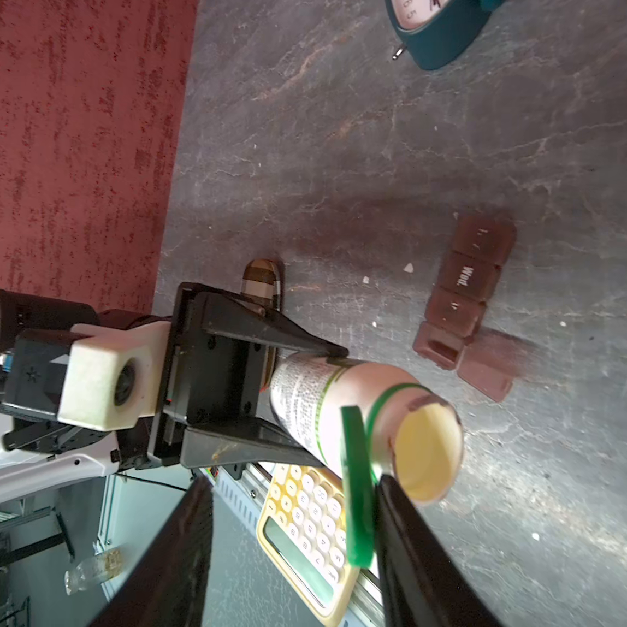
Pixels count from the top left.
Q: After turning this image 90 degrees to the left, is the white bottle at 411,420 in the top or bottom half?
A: top
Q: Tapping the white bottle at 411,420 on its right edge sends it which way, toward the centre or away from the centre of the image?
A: toward the centre
